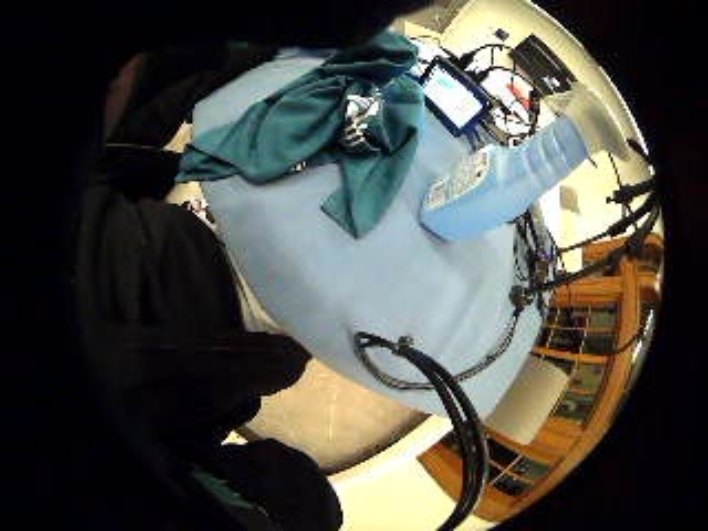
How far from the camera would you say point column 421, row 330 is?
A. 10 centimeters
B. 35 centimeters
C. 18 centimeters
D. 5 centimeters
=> C.
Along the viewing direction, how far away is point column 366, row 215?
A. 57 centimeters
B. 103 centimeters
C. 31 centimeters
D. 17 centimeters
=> D.
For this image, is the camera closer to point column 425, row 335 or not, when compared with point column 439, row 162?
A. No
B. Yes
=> B.
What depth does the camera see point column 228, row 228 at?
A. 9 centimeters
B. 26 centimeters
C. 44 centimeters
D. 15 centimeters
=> D.
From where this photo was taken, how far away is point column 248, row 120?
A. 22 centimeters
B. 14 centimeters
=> B.
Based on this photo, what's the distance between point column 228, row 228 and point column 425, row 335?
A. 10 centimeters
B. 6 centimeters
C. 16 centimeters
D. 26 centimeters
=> D.
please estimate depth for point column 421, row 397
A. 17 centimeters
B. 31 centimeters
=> A.
